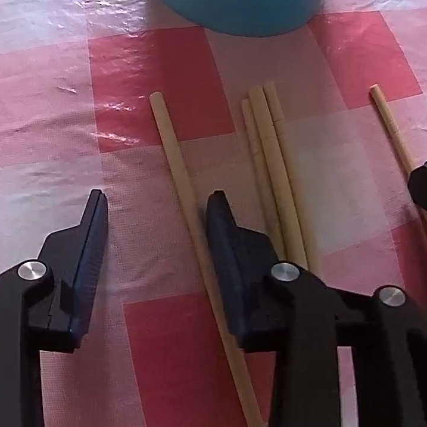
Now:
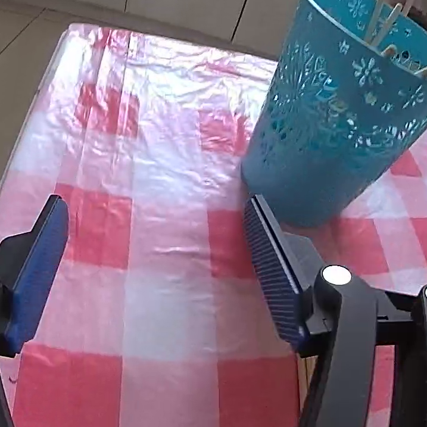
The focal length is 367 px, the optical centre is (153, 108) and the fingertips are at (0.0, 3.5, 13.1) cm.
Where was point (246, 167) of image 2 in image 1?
out of view
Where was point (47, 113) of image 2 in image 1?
out of view
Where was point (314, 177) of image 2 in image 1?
out of view
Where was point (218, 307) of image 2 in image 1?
[114, 207]
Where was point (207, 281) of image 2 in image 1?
[93, 162]
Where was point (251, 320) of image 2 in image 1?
[174, 220]
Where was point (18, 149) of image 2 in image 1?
out of view
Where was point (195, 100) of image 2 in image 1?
out of view
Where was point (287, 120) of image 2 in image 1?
out of view
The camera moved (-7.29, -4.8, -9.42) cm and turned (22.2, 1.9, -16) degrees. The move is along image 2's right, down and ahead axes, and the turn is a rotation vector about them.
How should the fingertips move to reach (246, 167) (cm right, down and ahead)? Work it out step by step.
Match in image 1: out of view, so can't triangulate
Depth by eye: about 28.2 cm
Right of the camera: about 7.4 cm
Down from the camera: about 4.6 cm
Offset = (right, down, depth) - fingertips = (7.4, 4.6, 28.2) - (0.0, 3.5, 13.1) = (7.4, 1.1, 15.1) cm
Is that point where the fingertips would close? no
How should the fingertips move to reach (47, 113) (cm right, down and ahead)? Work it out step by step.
Match in image 1: out of view, so can't triangulate
Depth by eye: about 28.4 cm
Right of the camera: about -8.4 cm
Down from the camera: about 0.4 cm
Offset = (right, down, depth) - fingertips = (-8.4, 0.4, 28.4) - (0.0, 3.5, 13.1) = (-8.4, -3.1, 15.3) cm
Is that point where the fingertips would close? no
